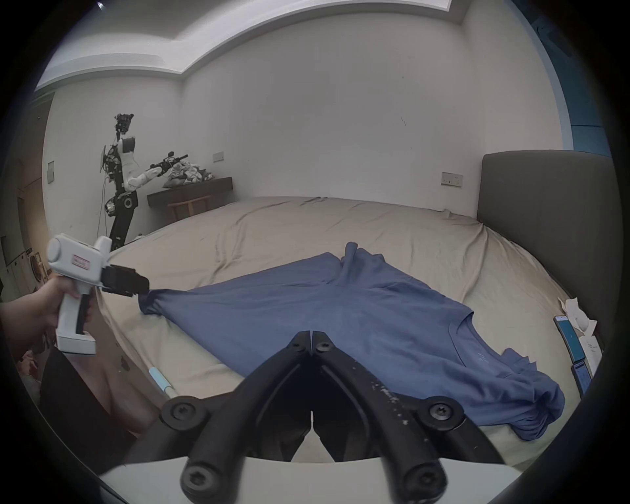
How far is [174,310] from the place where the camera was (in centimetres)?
28.4

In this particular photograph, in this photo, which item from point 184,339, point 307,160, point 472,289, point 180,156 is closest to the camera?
point 184,339

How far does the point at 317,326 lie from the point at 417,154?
4.553 ft

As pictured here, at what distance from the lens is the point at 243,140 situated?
1509 millimetres

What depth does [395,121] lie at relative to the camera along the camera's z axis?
3.463 feet

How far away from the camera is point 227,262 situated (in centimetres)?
50.6

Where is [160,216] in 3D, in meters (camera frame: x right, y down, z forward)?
(-1.893, -0.443, 1.752)

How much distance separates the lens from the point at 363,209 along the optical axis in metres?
1.106

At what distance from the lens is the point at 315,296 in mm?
340

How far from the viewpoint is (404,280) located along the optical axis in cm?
36.5

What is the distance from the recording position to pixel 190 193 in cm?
130.7

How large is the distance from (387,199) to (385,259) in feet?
3.234

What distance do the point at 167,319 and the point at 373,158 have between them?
4.796 ft

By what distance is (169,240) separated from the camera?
0.701 meters

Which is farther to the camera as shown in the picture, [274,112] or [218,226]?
[274,112]

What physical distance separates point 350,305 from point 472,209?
1.452 metres

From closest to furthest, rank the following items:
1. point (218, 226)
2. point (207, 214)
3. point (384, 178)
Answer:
1. point (218, 226)
2. point (207, 214)
3. point (384, 178)

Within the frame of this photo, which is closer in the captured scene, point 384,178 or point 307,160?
point 384,178

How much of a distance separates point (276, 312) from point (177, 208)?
1.778 meters

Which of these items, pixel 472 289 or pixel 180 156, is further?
pixel 180 156

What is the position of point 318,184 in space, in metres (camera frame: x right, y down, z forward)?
(0.025, -0.556, 1.463)

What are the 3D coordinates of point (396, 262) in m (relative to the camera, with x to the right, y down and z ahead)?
(0.229, 0.029, 0.490)

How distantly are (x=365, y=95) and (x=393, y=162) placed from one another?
57.6 cm
